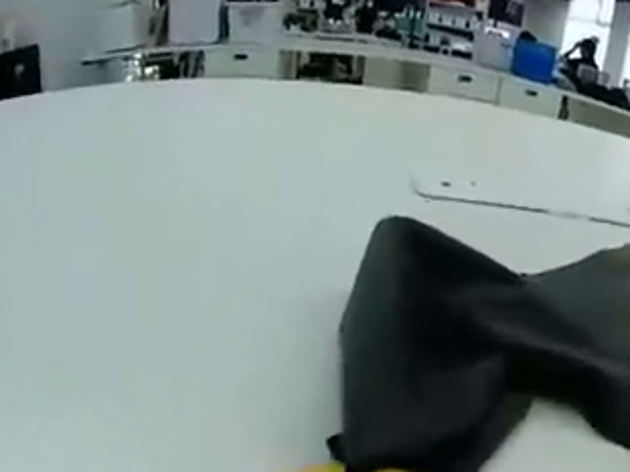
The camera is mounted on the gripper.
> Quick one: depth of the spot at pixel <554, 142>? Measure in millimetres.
around 633 mm
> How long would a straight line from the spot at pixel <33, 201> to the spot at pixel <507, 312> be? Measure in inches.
around 16.6 in
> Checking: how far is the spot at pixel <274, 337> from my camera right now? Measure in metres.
around 0.215 m
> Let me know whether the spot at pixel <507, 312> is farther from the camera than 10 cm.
yes
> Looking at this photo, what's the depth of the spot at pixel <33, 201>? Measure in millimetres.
around 364 mm
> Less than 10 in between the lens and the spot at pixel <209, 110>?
no
